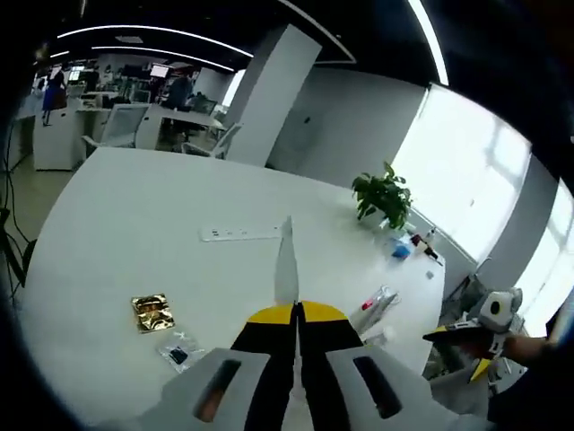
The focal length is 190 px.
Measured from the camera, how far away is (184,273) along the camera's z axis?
30.6 cm

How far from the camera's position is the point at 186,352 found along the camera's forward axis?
0.617 ft

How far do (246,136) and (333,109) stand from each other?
1.564 metres

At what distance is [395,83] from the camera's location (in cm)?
205.2

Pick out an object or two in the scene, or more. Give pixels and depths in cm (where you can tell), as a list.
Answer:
- potted plant (384, 193): 89.6 cm
- small clear bag (179, 352)
- red-collared bottle (378, 301)
- flat packet (286, 260)
- white power strip (238, 233): 48.4 cm
- gold sachet (151, 312): 20.6 cm

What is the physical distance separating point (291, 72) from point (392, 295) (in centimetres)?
315.5

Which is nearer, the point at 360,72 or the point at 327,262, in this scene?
the point at 327,262

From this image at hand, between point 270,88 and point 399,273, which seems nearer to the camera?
point 399,273

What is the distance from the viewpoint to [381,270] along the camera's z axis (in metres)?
0.644

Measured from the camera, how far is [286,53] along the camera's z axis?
206.7cm

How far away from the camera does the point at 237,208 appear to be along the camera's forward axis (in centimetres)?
58.9

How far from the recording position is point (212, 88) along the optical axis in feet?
14.890

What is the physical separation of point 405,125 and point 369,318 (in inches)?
108.46

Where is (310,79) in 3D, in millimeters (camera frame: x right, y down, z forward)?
(422, -2840, 3219)

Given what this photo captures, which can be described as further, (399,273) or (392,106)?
(392,106)

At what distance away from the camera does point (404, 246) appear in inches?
32.52

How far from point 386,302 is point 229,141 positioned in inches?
79.67

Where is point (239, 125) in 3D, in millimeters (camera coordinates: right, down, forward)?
(-482, -843, 1590)
